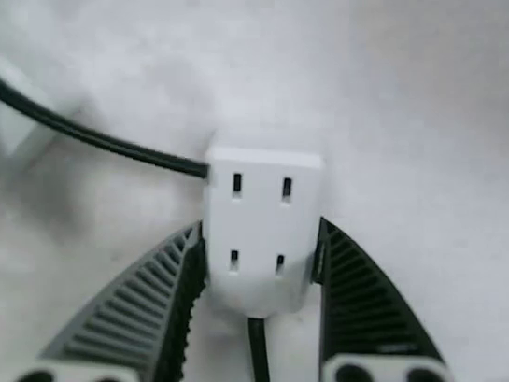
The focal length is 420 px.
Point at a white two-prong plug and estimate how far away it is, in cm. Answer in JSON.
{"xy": [266, 174], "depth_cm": 10.5}
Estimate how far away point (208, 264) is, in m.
0.12
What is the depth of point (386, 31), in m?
0.10
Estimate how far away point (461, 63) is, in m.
0.11
